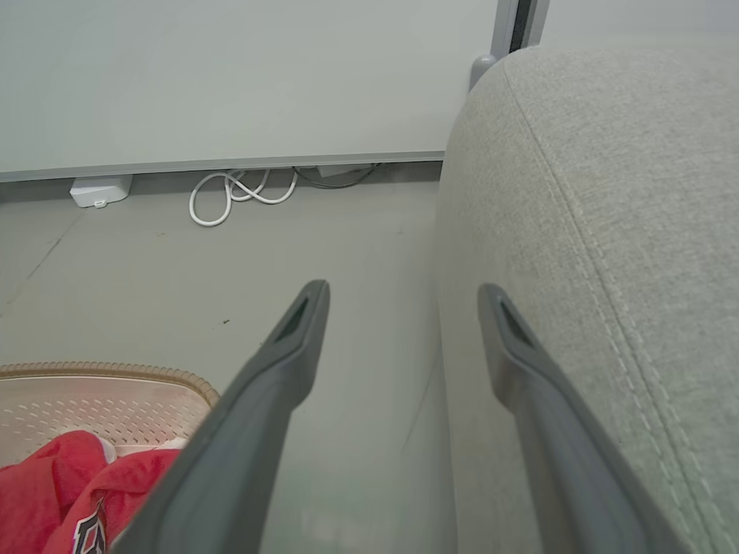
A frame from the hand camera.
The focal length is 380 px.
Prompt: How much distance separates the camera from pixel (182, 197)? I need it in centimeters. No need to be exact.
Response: 74 centimeters

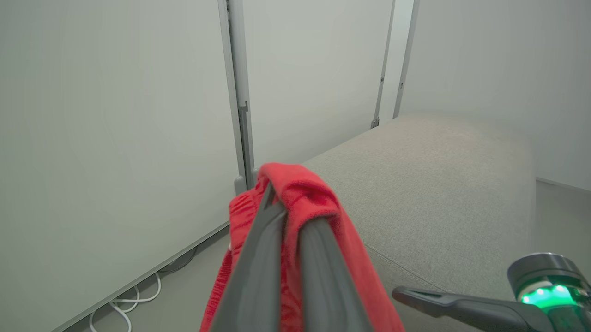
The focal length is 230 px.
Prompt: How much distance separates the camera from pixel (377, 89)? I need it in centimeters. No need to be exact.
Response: 142 centimeters

